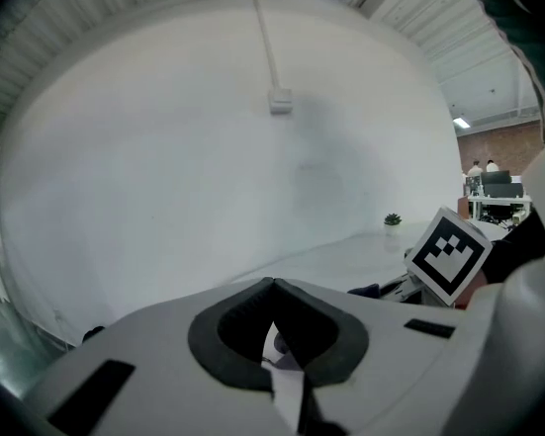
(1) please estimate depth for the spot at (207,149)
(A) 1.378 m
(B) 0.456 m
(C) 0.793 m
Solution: B
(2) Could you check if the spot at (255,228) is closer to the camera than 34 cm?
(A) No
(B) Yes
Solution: A
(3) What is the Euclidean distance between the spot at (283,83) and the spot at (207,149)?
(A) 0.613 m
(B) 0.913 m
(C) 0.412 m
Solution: C
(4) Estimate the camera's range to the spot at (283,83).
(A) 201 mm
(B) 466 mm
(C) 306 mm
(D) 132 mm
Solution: B
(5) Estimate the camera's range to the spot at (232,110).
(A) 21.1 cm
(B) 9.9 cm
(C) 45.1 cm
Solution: C
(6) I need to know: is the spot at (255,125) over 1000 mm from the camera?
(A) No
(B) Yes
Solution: A
